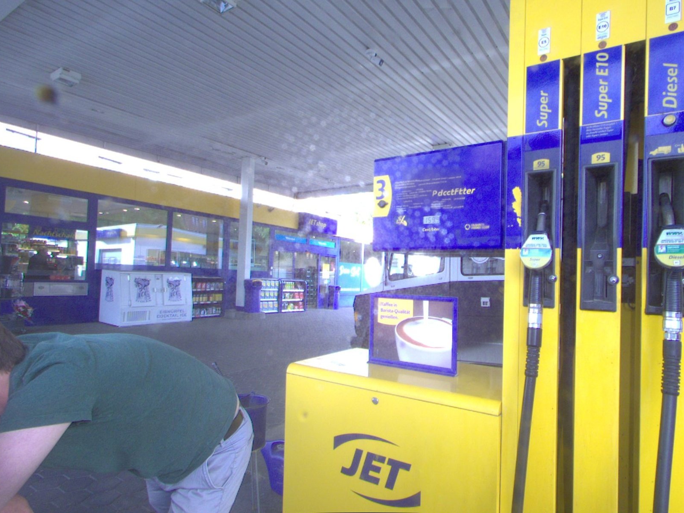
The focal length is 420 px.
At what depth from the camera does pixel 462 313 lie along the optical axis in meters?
5.40

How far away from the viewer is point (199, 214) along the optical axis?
1234cm

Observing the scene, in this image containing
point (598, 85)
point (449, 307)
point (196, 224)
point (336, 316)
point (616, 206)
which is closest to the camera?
point (598, 85)

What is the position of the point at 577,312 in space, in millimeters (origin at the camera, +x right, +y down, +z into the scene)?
(2668, 611, 4593)

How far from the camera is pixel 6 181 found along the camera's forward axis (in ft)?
28.9

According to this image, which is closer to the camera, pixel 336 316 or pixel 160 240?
pixel 336 316

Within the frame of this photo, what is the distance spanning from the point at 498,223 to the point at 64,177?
35.0ft

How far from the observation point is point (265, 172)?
47.7ft

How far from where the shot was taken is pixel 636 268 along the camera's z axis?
98 cm

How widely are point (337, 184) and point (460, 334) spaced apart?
11.2 m

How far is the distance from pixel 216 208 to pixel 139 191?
2322mm

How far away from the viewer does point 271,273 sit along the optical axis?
47.8 ft

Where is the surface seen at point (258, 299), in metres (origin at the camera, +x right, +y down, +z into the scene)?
(-2.41, 1.21, 12.37)

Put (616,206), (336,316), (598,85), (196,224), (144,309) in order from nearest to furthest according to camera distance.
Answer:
(598,85)
(616,206)
(144,309)
(336,316)
(196,224)

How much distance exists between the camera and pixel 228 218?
13158mm

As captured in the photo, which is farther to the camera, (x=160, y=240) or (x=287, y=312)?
(x=160, y=240)

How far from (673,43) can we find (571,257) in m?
0.55

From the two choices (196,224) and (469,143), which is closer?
(469,143)

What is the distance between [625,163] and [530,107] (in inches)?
11.4

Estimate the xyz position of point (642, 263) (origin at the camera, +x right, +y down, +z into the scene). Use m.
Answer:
(0.79, 0.02, 1.06)

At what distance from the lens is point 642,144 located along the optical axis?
1.00 metres

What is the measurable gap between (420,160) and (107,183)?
10.7 m

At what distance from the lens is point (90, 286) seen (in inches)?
396
